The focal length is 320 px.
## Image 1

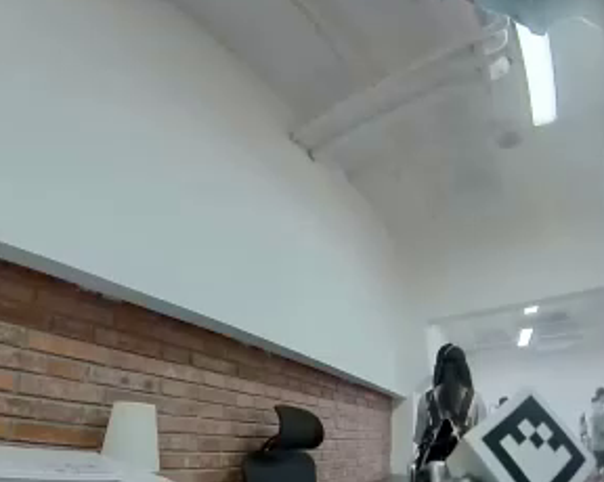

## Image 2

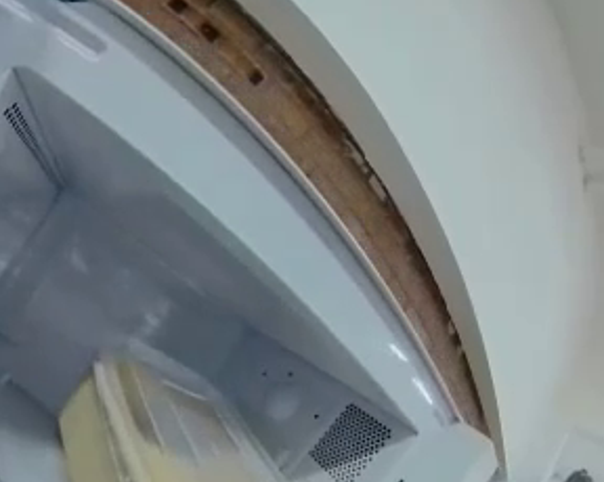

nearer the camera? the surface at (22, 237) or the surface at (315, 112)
The surface at (22, 237) is nearer.
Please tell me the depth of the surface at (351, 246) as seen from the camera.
Estimated at 13.5cm.
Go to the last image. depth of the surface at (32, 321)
It's 24.4cm away.
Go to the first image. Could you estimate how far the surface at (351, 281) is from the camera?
Approximately 212.2cm.
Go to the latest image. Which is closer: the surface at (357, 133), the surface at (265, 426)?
The surface at (265, 426), it seems.
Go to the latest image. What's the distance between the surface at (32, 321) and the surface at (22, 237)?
I get 9.3cm.
